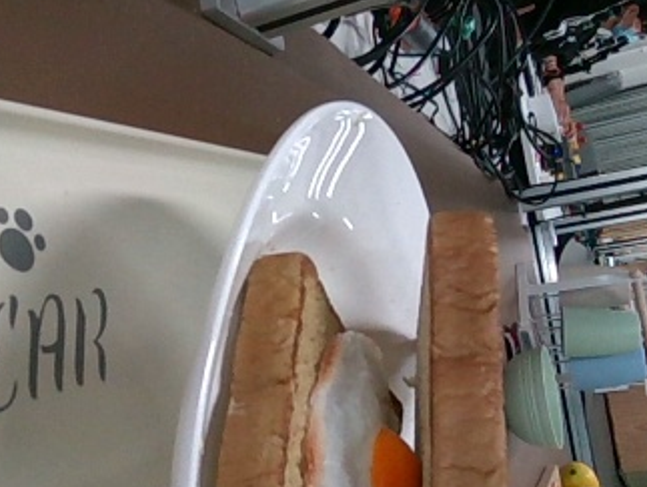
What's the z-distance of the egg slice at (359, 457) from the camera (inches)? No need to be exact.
About 8 inches

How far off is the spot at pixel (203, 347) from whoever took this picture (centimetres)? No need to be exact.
About 15 centimetres

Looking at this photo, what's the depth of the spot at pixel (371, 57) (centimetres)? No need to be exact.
About 65 centimetres

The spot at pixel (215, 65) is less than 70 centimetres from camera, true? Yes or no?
Yes

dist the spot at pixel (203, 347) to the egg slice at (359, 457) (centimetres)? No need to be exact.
About 7 centimetres

